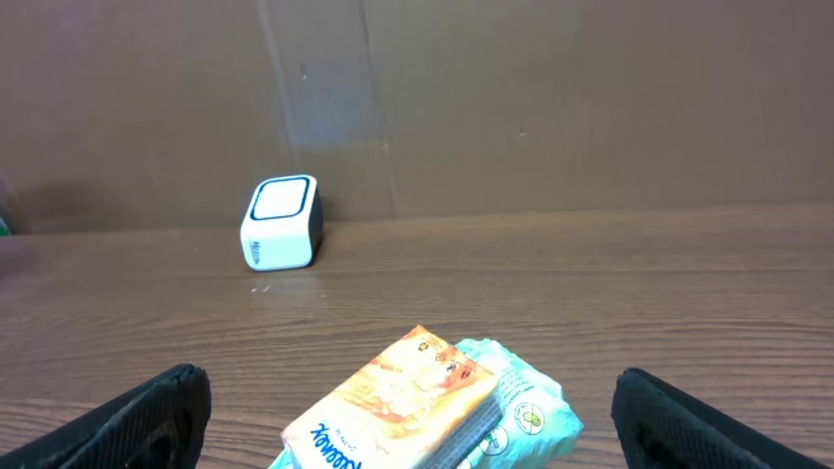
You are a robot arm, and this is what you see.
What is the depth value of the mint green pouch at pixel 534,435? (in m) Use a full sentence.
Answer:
The image puts the mint green pouch at pixel 534,435 at a depth of 0.167 meters.
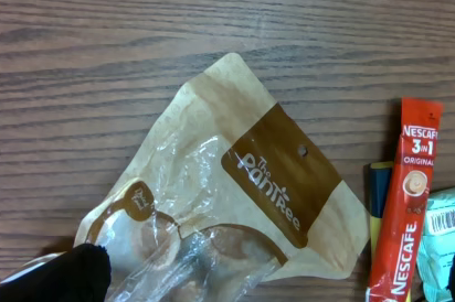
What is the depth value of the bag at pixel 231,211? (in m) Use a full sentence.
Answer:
The image puts the bag at pixel 231,211 at a depth of 0.206 meters.
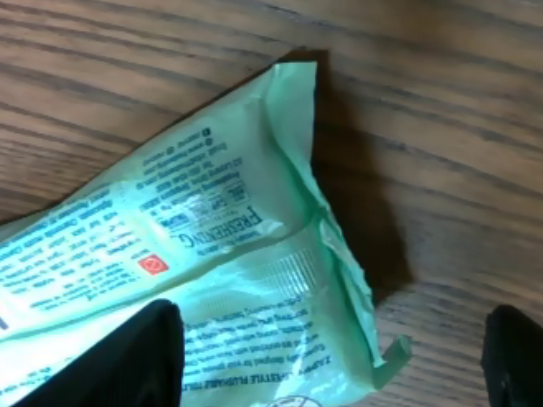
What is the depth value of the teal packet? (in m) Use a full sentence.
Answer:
The image puts the teal packet at a depth of 0.121 meters.
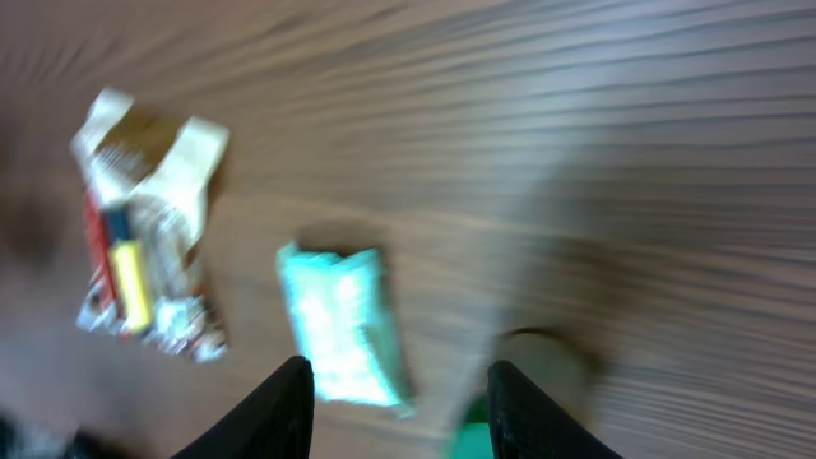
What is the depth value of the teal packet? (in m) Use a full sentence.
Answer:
The image puts the teal packet at a depth of 0.276 meters.
